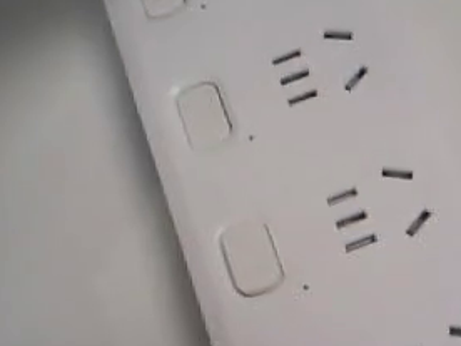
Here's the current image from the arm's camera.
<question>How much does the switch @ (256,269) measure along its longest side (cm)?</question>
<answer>1.8</answer>
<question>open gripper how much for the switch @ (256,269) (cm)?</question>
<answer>1.2</answer>
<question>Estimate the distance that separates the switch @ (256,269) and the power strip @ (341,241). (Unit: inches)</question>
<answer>0.8</answer>
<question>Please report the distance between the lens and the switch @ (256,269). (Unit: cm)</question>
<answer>19.6</answer>
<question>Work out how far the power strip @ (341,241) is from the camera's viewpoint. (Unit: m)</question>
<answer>0.196</answer>
